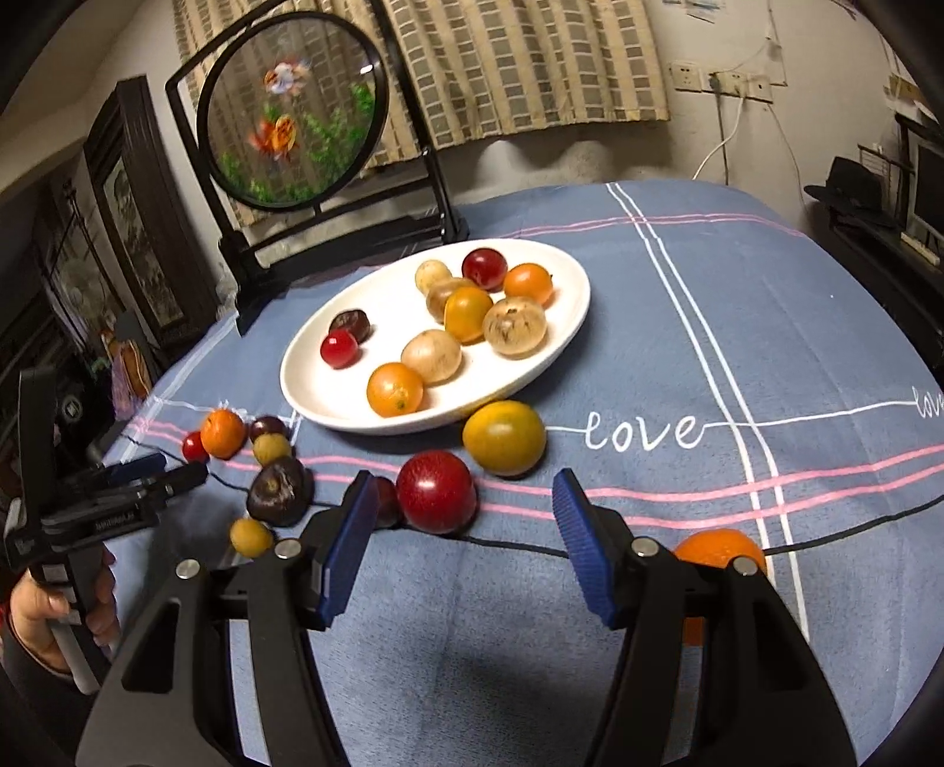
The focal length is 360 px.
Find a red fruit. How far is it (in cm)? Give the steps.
Location: (437, 496)
Endpoints: (399, 504), (472, 481)
Apparent span = √((472 - 399)² + (504 - 481)²) = 77 px
True span ≈ 3.5 cm
Depth = focal length · true span / apparent span = 360 · 3.5 / 77 = 16.4 cm
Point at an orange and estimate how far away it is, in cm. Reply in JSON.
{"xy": [224, 429], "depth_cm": 25.5}
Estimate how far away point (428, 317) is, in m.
0.321
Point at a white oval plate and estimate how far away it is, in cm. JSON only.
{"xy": [329, 397], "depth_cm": 26.5}
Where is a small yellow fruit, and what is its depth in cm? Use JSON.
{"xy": [251, 536], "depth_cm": 17.5}
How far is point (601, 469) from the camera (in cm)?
16.8
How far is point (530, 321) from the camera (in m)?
0.227
